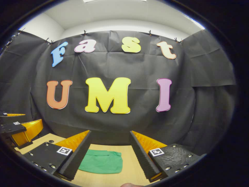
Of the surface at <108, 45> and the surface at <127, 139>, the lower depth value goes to the surface at <127, 139>.
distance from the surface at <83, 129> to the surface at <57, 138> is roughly 32.8 cm
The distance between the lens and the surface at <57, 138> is 47.0 cm.
